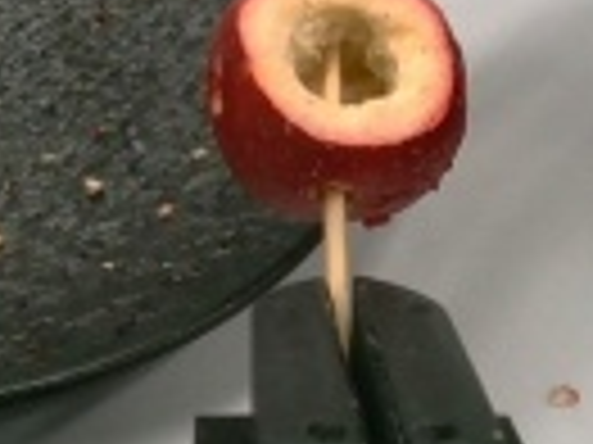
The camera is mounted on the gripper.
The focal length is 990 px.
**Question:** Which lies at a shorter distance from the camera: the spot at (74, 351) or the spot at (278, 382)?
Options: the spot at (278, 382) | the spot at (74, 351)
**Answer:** the spot at (278, 382)

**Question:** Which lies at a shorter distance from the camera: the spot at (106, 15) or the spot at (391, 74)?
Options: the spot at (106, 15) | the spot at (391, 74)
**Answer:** the spot at (391, 74)

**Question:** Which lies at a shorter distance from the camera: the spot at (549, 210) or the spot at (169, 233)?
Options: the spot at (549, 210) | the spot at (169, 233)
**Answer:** the spot at (169, 233)

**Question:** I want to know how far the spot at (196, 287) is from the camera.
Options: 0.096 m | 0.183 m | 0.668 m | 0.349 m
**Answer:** 0.183 m

